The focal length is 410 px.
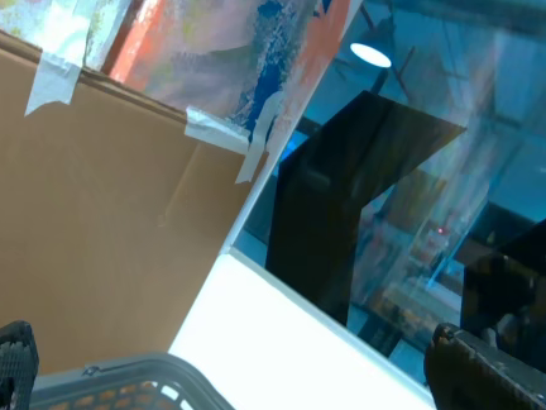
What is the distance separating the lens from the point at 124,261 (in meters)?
0.673

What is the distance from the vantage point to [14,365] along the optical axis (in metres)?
0.086

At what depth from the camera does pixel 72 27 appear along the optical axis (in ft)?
1.422

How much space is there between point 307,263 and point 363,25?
1.637 ft

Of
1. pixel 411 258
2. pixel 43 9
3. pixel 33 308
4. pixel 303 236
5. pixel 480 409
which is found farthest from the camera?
pixel 303 236

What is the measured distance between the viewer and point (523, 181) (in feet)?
2.294

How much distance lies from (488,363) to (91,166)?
0.543 m

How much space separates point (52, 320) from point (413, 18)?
2.739 ft

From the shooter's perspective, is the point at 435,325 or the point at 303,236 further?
the point at 303,236

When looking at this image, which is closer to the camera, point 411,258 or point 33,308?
point 33,308

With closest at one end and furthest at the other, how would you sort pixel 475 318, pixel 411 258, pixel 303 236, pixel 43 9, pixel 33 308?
pixel 43 9 < pixel 33 308 < pixel 475 318 < pixel 411 258 < pixel 303 236

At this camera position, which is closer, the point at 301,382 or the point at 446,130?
the point at 446,130

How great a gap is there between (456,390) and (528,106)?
2.458 feet

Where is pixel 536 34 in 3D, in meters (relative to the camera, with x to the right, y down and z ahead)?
(0.426, -0.277, 0.710)

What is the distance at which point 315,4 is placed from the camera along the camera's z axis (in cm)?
75.7

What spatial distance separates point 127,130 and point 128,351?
0.482 metres

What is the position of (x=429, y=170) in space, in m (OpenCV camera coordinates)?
(0.276, -0.063, 0.768)

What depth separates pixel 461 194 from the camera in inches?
29.14

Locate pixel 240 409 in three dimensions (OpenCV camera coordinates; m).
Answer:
(-0.070, 0.429, 0.861)

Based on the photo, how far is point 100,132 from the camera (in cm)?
51.9

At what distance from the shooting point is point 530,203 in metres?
0.693

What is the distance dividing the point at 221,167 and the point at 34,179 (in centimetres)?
35.1

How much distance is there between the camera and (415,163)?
781mm
